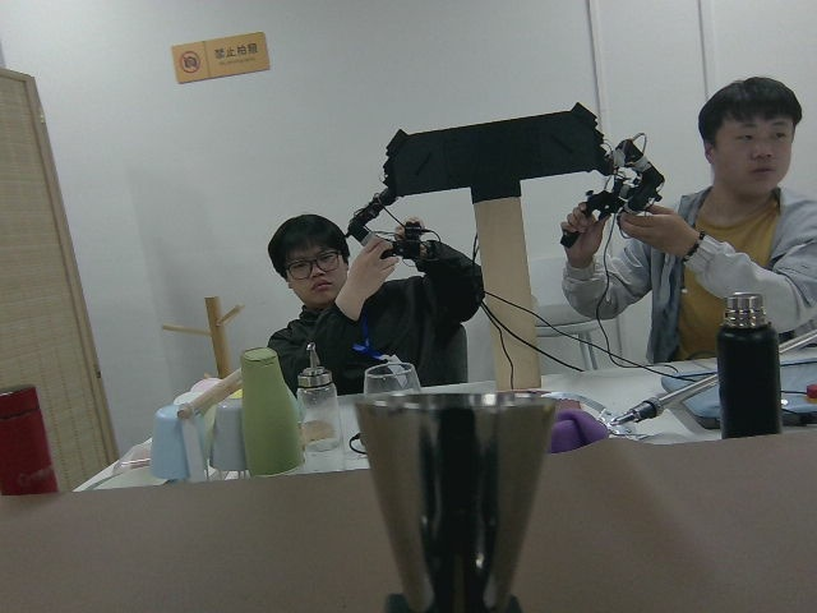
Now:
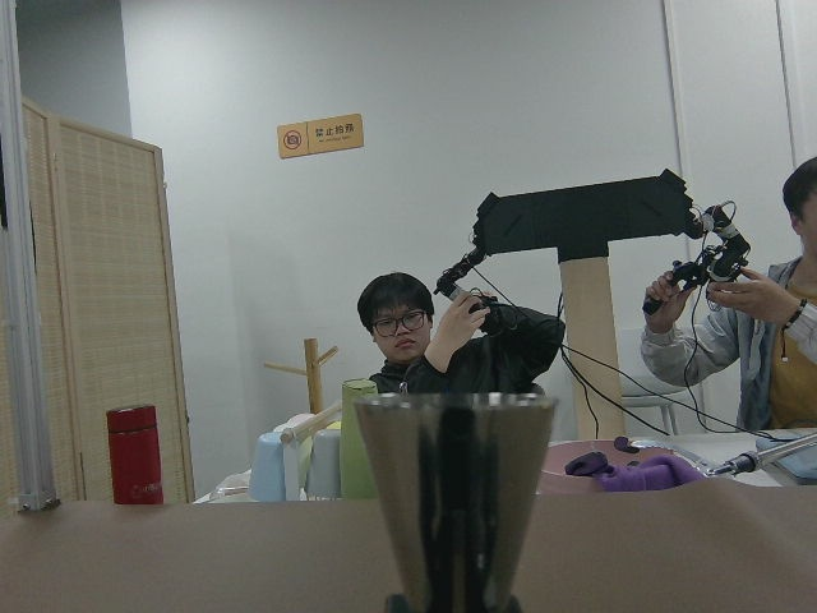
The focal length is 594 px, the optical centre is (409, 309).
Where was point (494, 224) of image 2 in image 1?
[404, 163]
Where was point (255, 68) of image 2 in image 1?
out of view
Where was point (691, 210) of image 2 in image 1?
[602, 145]
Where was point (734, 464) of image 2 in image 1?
[637, 412]
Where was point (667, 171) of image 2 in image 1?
[578, 105]
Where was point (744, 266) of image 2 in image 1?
[656, 200]
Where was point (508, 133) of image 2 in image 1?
[424, 55]
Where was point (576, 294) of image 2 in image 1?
[490, 235]
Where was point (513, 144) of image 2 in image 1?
[430, 67]
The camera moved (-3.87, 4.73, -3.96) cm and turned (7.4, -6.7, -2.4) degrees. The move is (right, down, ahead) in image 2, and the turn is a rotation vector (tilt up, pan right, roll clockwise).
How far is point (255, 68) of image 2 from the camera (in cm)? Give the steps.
In image 1: out of view, so can't triangulate
Estimated depth ≈ 274.8 cm
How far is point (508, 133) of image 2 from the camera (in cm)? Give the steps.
In image 1: (424, 55)
Lens distortion: small
With the camera's turn undone = (424, 55) rotated by (-7.4, 6.7, 2.4) degrees = (501, 142)
Disparity in y = 142 - 133 = 9 px, too small to triangulate
Estimated depth ≈ 254.5 cm
